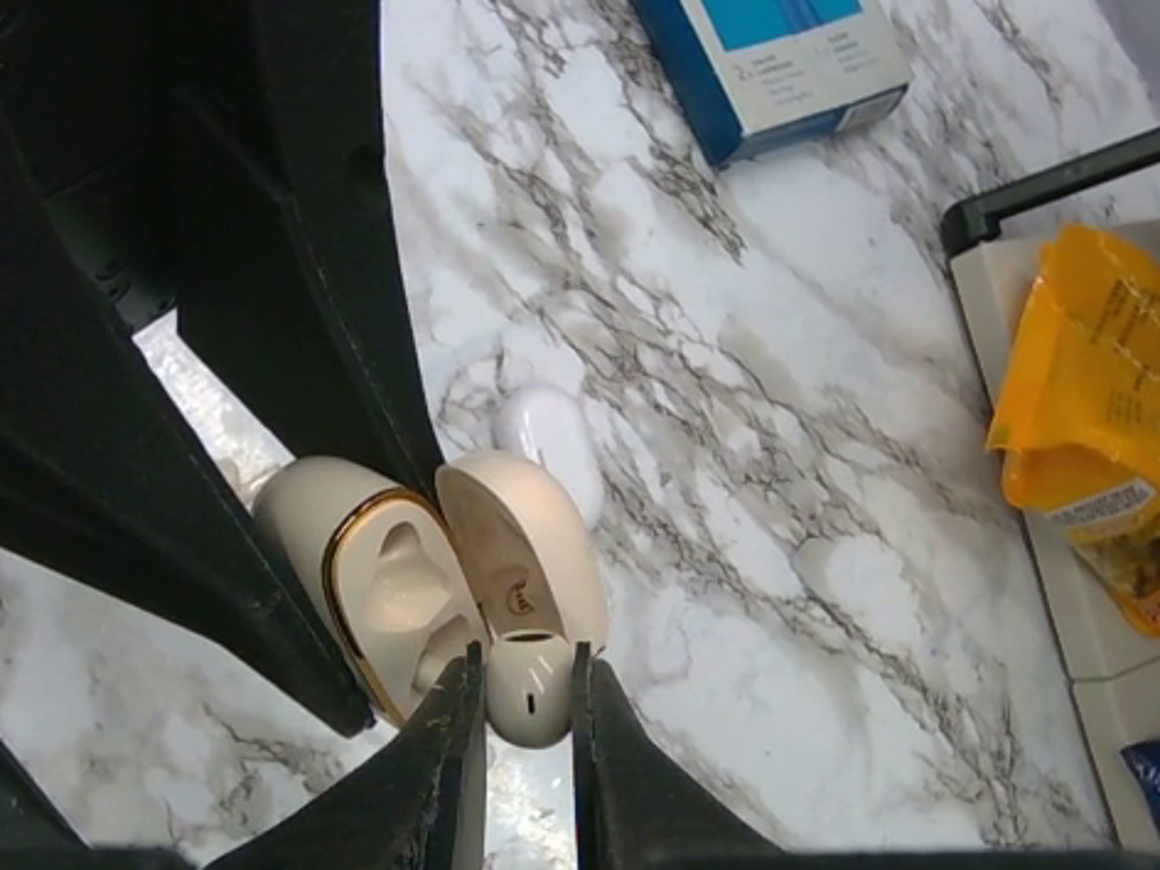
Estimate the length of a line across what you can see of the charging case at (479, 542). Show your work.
Physical span ≈ 4.1 cm
Edges: (316, 604), (576, 506)
Apparent span = sqrt((576 - 316)^2 + (604 - 506)^2) = 278 px
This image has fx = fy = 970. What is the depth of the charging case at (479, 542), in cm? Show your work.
Distance = focal length * physical span / apparent span = 970 * 4.1 / 278 = 14.3 cm
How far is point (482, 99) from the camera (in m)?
0.43
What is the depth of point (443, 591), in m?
0.15
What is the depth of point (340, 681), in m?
0.15
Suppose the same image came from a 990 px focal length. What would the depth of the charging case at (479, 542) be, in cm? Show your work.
Distance = focal length * physical span / apparent span = 990 * 4.1 / 278 = 14.6 cm
